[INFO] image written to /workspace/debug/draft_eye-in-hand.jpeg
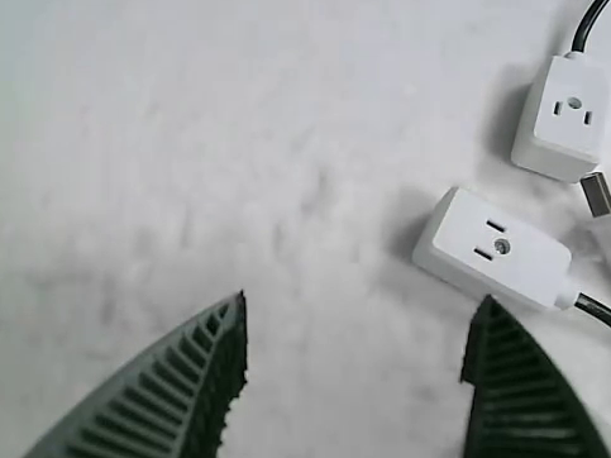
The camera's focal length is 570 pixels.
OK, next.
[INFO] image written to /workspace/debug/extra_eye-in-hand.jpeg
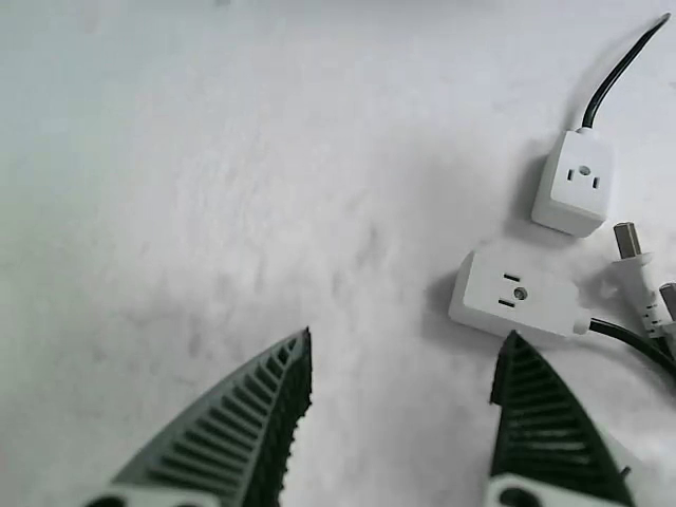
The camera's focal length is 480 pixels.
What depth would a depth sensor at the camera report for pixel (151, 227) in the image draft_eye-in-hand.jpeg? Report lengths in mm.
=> It's roughly 221 mm from the lens.
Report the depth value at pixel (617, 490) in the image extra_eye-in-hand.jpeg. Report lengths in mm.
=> It's about 76 mm away.
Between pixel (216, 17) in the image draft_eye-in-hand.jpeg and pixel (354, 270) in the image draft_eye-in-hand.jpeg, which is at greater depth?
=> Pixel (216, 17) in the image draft_eye-in-hand.jpeg is the farther one.
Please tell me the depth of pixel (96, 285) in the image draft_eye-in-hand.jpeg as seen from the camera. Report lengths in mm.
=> 212 mm or so.
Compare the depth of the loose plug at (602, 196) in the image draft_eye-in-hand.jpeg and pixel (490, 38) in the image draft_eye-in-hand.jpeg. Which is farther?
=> Pixel (490, 38) in the image draft_eye-in-hand.jpeg is the farther one.
